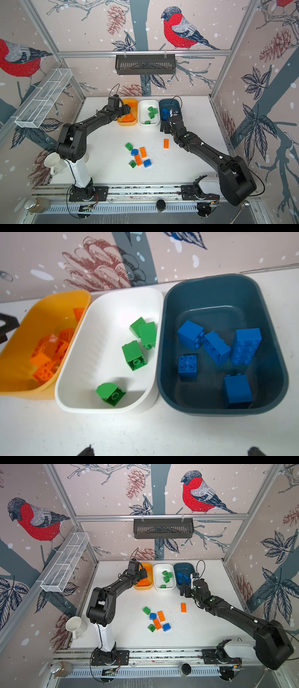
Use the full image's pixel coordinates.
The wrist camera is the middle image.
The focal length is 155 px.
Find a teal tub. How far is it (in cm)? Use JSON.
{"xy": [213, 286], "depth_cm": 30.3}
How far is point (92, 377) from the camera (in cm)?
30.8
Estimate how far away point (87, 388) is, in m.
0.293
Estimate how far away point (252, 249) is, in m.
0.371
